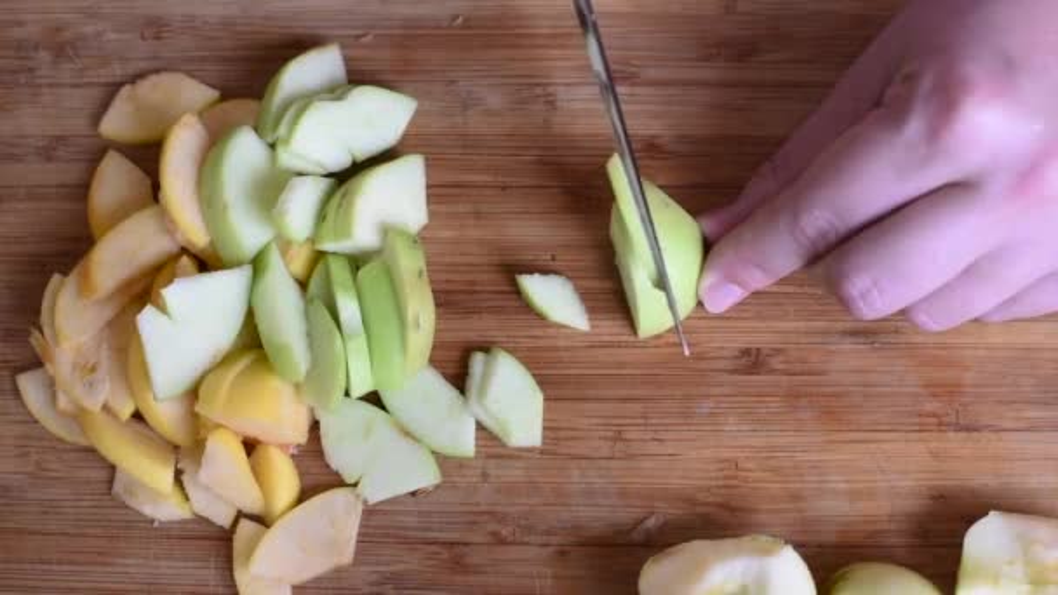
Prompt: Edge to edge, how wide is the apple wedge near (194,327), in mm? A rough figure will do.
Response: 28 mm

Prompt: How much distance separates the camera from the green apple slice near (281,315), in mm? A rough figure will do.
Response: 543 mm

Prompt: The green apple slice near (281,315) width, in mm? A rough figure will do.
Response: 15 mm

Prompt: Compute the depth of the yellow apple slice near (154,106) in camera coordinates. Report lengths in mm. A rough figure will do.
Response: 569 mm

Prompt: Along whichever side is longest, how long is the yellow apple slice near (154,106), in mm? A rough figure will do.
Response: 37 mm

Prompt: Estimate the physical length of the green apple slice near (281,315) from the picture. Report lengths in mm. A rough figure will do.
Response: 42 mm

Prompt: How much jaw opening does the yellow apple slice near (154,106) require, in mm? A rough figure will do.
Response: 19 mm

